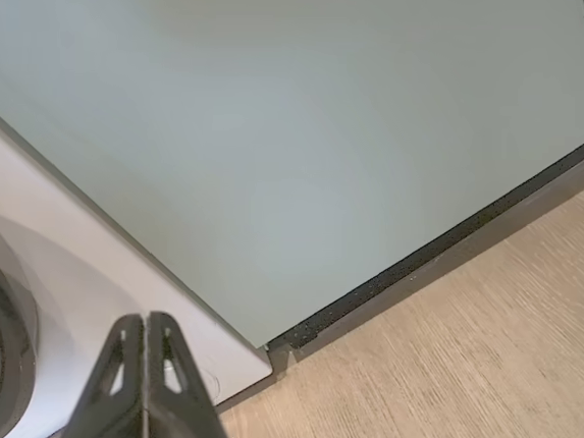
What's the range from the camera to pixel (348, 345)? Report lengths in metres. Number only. 0.630
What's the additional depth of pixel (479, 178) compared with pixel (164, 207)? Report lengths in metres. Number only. 0.104
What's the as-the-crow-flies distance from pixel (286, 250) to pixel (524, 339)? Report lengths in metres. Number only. 0.240
